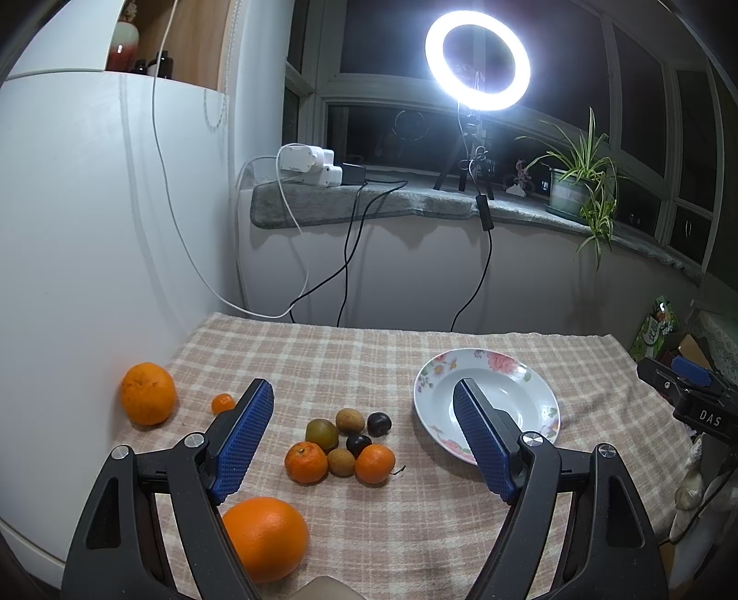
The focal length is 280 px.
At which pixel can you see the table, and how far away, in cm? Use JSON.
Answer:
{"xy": [369, 531], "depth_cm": 18.0}

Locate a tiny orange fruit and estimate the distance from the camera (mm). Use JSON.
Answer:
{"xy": [223, 403], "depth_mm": 270}

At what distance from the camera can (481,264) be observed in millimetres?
545

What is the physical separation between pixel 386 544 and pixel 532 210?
0.657 metres

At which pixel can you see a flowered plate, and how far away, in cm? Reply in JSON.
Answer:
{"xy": [434, 383], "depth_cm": 31.5}

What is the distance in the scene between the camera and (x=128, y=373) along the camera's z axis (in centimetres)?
23.4

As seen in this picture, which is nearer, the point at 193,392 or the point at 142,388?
the point at 142,388

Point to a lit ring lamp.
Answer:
(478, 67)

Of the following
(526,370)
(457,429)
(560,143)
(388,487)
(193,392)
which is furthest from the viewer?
(560,143)

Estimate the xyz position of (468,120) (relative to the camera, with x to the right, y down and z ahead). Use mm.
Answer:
(233, -414, 500)

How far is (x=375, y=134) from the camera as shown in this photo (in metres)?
1.099

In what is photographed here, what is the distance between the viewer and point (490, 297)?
1.911 ft

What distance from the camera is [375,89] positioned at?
3.088 feet

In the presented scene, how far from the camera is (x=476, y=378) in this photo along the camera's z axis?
334 mm

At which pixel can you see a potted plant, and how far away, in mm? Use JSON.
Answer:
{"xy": [581, 185], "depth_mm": 467}

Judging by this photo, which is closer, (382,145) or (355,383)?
(355,383)

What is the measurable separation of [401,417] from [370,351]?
119 millimetres

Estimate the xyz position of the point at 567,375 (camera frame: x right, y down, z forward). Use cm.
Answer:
(32.0, 10.8, 35.1)

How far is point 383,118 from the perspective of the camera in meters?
1.058

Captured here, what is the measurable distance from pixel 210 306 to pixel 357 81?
1.084 meters

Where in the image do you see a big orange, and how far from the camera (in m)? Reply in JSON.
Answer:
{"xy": [265, 538], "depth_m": 0.129}

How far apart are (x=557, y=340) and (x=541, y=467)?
488 mm

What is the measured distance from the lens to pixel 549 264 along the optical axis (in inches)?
20.99
